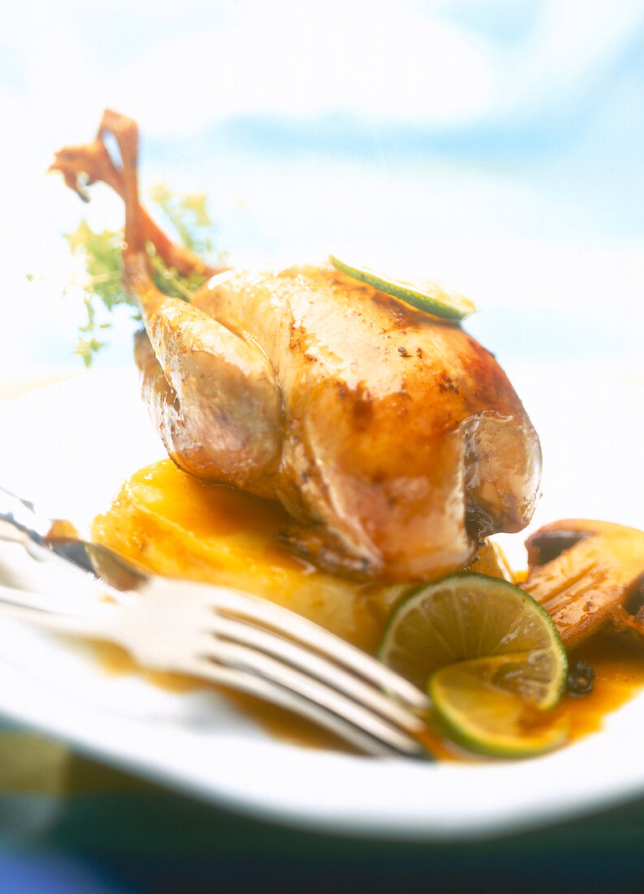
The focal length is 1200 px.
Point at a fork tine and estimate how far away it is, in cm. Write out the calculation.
Pixel: (311, 706)
Edges: (196, 658), (429, 754)
Span in the image = √((429 − 196)² + (754 − 658)²) = 252 px
Real span ≈ 4.9 cm
Distance from the camera = focal length × real span / span in the image = 1200 × 4.9 / 252 = 23.3 cm
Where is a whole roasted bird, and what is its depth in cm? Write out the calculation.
Pixel: (324, 401)
Edges: (56, 168), (517, 529)
Span in the image = √((517 − 56)² + (529 − 168)²) = 586 px
Real span ≈ 14.6 cm
Distance from the camera = focal length × real span / span in the image = 1200 × 14.6 / 586 = 29.9 cm
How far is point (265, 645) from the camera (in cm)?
24.1
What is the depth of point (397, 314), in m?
0.305
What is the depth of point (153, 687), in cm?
25.1
